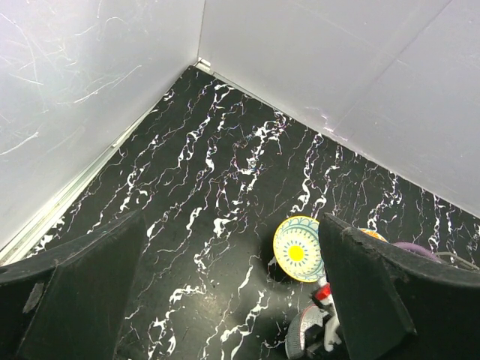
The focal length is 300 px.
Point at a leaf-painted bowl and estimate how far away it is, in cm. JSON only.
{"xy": [295, 239], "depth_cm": 58.4}
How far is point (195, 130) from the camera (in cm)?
66.5
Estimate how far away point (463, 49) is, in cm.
50.2
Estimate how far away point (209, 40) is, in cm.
71.5
